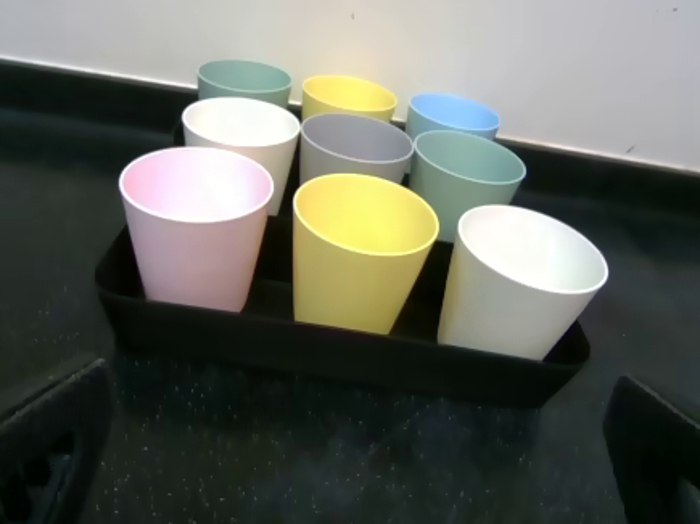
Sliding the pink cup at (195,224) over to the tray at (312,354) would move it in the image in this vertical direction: down.
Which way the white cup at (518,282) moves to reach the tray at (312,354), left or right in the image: left.
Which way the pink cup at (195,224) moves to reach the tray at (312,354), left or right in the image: right.
